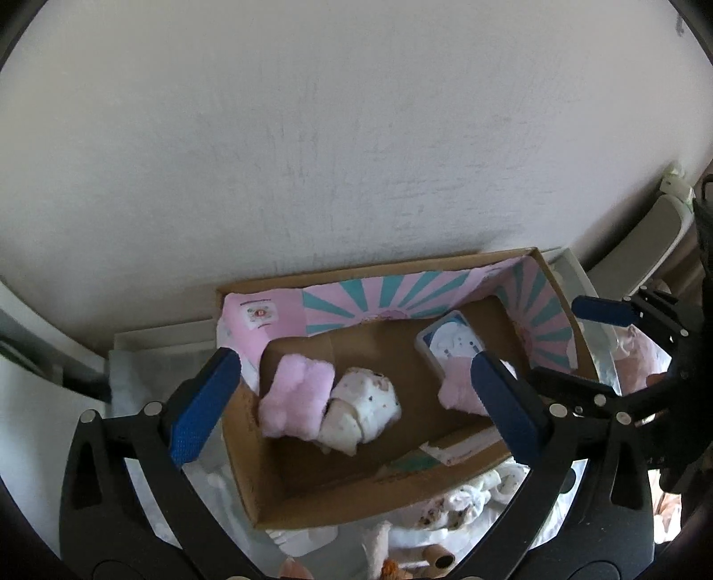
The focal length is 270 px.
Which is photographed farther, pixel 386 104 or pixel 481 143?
pixel 481 143

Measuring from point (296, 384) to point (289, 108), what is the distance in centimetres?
18.8

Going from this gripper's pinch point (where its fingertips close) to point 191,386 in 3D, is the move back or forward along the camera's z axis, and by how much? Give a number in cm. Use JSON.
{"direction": "back", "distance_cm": 5.3}

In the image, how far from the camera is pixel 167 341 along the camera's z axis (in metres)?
0.237

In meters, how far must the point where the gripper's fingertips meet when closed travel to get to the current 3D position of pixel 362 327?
0.147

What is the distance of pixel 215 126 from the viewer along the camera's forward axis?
0.105 meters

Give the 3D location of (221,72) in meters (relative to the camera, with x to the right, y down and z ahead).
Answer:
(-0.058, -0.091, 0.083)

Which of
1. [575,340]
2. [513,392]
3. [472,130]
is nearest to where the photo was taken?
[513,392]

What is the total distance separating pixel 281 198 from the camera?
0.513ft

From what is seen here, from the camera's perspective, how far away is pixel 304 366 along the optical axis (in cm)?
21.2

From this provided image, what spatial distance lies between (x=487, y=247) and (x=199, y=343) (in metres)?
0.321

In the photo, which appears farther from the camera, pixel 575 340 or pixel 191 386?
pixel 575 340

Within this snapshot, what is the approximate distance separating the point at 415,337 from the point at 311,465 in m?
0.164

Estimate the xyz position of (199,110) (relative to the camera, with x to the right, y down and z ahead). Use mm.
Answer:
(-72, -80, 94)

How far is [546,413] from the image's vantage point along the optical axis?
6.3 centimetres

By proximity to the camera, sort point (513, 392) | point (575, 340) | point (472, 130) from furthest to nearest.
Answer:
point (575, 340), point (472, 130), point (513, 392)

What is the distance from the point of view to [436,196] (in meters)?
0.191

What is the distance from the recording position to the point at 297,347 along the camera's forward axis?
0.258 m

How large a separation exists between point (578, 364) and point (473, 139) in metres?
0.238

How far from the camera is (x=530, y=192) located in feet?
0.702

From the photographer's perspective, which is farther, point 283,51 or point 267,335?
point 267,335

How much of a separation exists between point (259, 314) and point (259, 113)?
15.4 centimetres

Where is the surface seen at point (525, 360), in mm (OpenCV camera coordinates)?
(204, 93, 276)

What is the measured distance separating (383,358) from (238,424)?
0.501 ft

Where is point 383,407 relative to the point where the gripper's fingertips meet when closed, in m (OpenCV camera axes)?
(0.023, 0.065, 0.076)

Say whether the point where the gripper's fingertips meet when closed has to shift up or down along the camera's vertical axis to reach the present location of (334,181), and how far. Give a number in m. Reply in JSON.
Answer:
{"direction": "up", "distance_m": 0.095}

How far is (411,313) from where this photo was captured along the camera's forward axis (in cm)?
27.8
